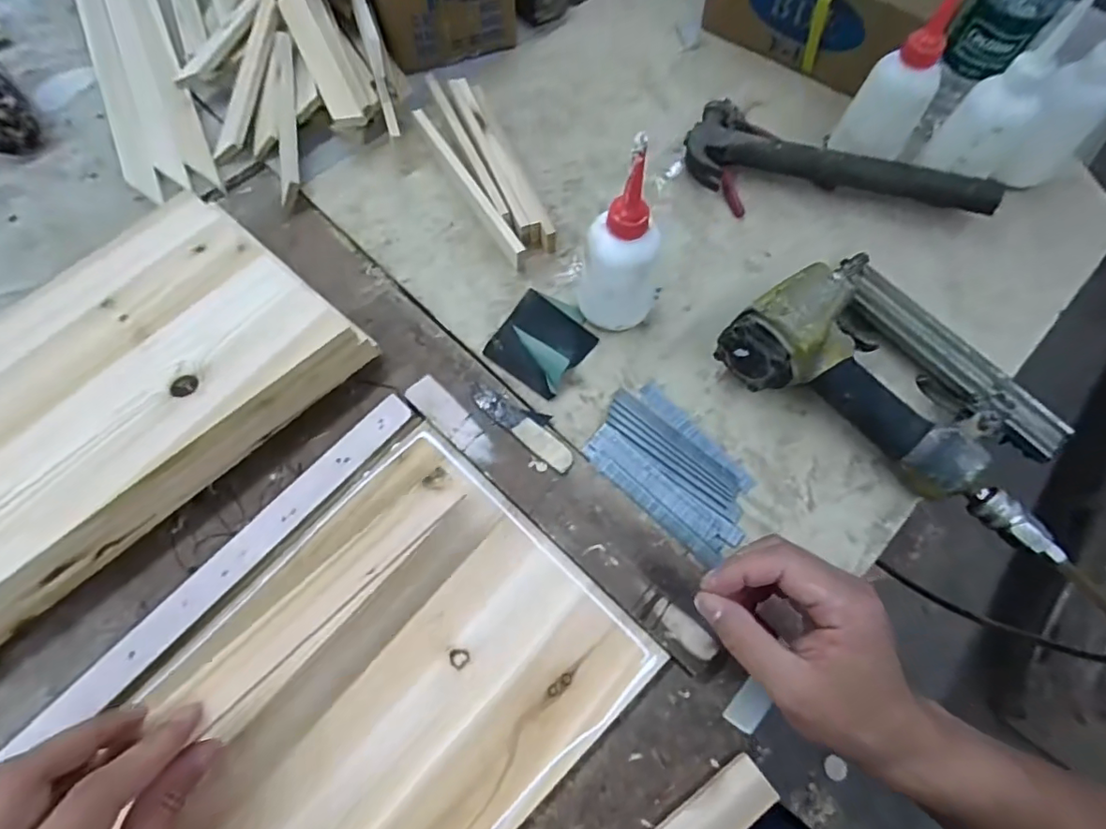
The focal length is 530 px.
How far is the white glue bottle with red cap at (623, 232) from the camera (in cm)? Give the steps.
Opposite edges: (645, 133), (610, 331)
Actual size across the view: about 15.1 cm
Size in pixels = sqrt((645 - 610)^2 + (331 - 133)^2) = 201 px
Distance from the camera = focal length * actual size / size in pixels = 530 * 15.1 / 201 = 39.8 cm
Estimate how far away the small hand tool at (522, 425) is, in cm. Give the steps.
Opposite edges: (478, 387), (571, 466)
Actual size across the view: about 9.6 cm
Size in pixels = sqrt((571 - 478)^2 + (466 - 387)^2) = 122 px
Distance from the camera = focal length * actual size / size in pixels = 530 * 9.6 / 122 = 41.7 cm
